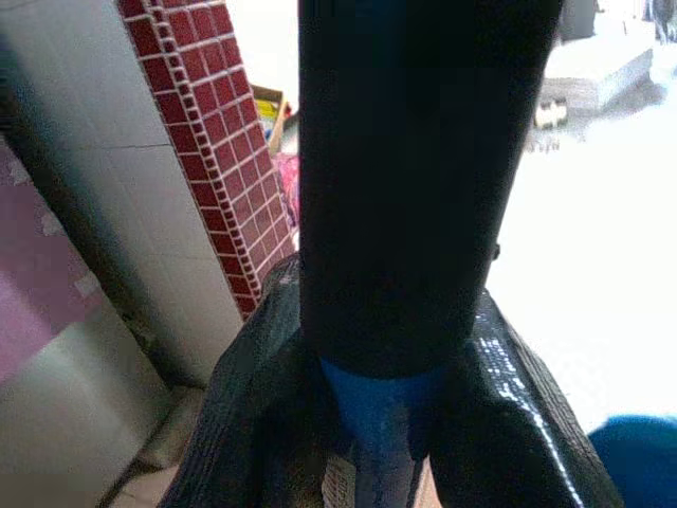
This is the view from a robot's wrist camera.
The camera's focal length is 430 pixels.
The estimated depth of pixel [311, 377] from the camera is 6.1 cm.
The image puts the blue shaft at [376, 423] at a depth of 6.4 cm.
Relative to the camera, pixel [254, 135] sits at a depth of 78.3 cm.
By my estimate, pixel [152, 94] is 65.2 cm from the camera.
